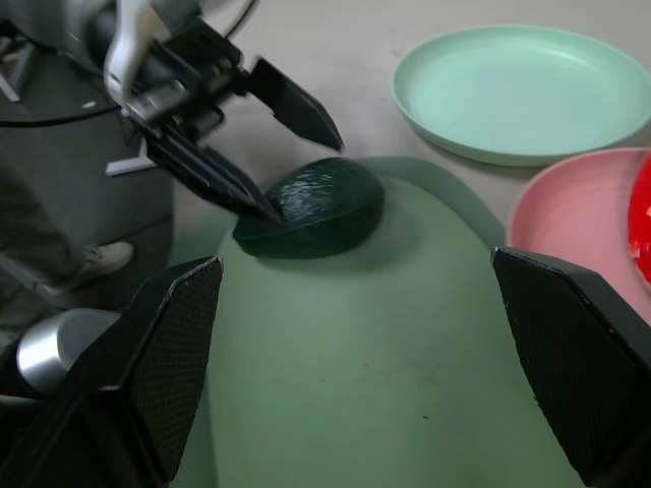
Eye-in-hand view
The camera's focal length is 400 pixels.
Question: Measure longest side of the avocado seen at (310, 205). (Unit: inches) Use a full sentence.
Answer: Measured along its longest side, the avocado seen at (310, 205) is about 3 in.

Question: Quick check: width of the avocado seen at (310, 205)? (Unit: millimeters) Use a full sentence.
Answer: The avocado seen at (310, 205) is roughly 50 mm across.

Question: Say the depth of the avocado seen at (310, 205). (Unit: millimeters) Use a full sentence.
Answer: From the viewpoint of this photo, the avocado seen at (310, 205) is 214 mm away.

